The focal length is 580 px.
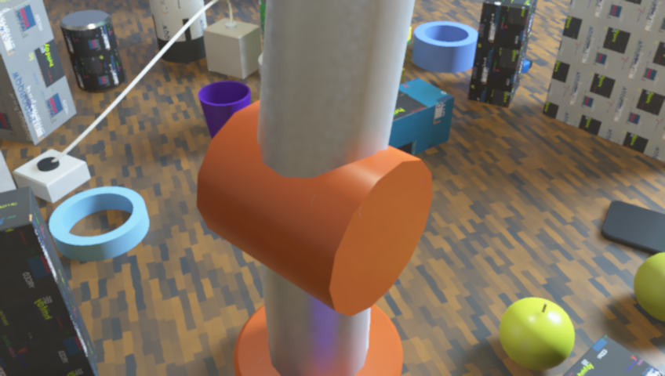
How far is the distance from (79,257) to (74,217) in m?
0.07

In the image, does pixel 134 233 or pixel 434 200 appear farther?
pixel 434 200

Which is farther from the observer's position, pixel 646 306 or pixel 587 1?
pixel 587 1

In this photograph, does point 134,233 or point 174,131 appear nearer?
point 134,233

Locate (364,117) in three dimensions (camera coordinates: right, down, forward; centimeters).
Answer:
(1.8, -3.9, 32.3)

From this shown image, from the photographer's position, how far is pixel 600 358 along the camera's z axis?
0.44 m

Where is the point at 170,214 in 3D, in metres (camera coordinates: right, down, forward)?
(-0.190, 0.031, 0.676)

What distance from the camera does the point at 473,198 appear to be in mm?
701

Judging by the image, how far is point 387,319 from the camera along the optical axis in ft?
1.66

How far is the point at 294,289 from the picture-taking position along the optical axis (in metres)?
0.39

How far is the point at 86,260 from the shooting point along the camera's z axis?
2.007 feet

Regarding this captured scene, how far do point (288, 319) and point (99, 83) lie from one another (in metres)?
0.65

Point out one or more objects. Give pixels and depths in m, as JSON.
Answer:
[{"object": "can", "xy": [92, 51], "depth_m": 0.870}]

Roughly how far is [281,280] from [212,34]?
645 millimetres

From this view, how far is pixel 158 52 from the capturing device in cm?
103.9

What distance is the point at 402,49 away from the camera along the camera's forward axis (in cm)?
32.2

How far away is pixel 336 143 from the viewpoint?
32.5 centimetres

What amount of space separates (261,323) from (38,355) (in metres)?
0.17
